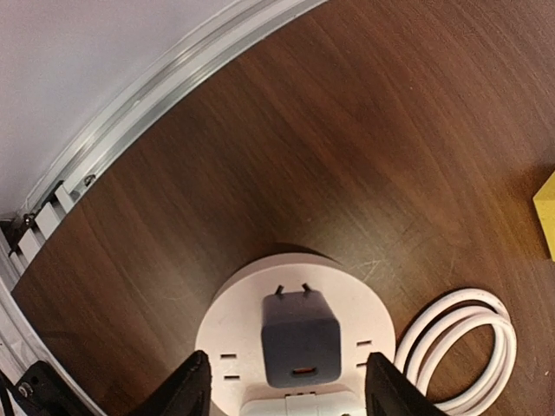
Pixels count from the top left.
Work out how far the grey plug at (299, 342) is from the camera's viewpoint. I need it in centimetres. Number only.

9.4

Camera-to-spot at pixel (414, 61) range (centimetres)? Number only.

15.7

whether the spot at pixel (310, 390) is farther from the viewer than the spot at pixel (35, 166)
Yes or no?

No

How far is the spot at pixel (478, 328) from where the picture was taken (centimetres)? Number only.

16.5

The spot at pixel (101, 51) or the spot at pixel (466, 186): which one is farther away from the camera?

spot at pixel (466, 186)

